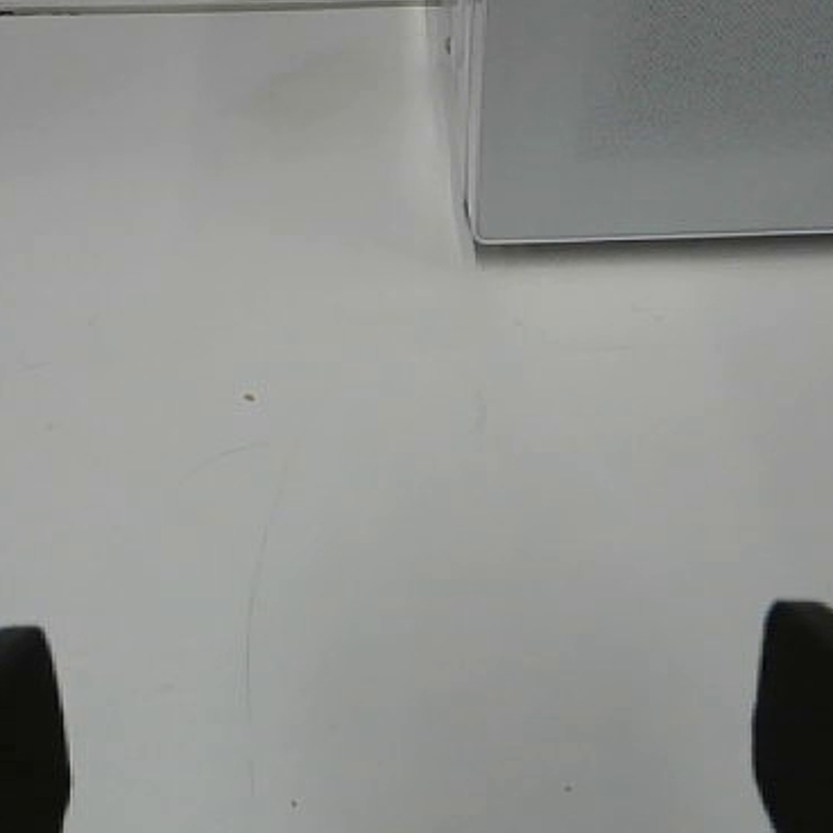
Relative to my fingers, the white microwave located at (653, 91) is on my right.
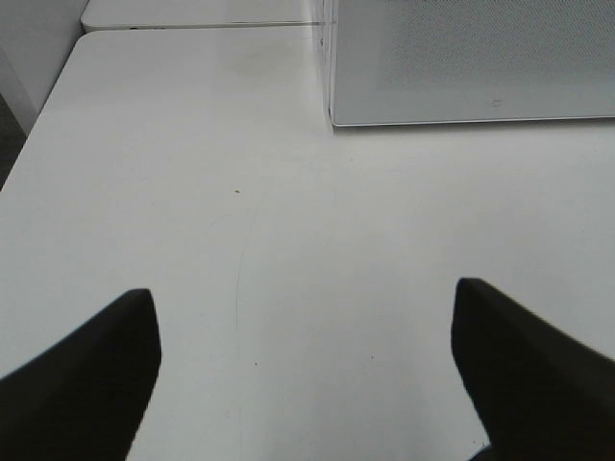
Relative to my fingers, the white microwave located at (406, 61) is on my right.
